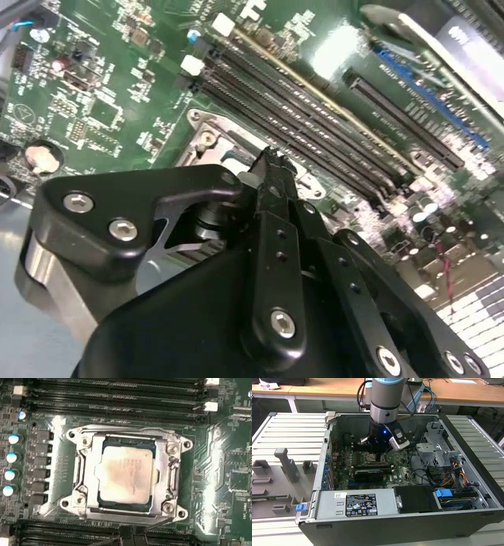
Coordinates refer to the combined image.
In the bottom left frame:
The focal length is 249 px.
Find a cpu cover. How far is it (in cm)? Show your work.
Location: (167, 470)
Edges: (74, 469), (179, 479)
Span in the image = √((179 − 74)² + (479 − 469)²) = 105 px
Real span ≈ 8.3 cm
Distance = focal length × real span ÷ span in the image = 249 × 8.3 ÷ 105 = 19.7 cm
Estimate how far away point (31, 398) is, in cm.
19.8
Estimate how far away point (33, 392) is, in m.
0.199
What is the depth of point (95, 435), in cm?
19.7
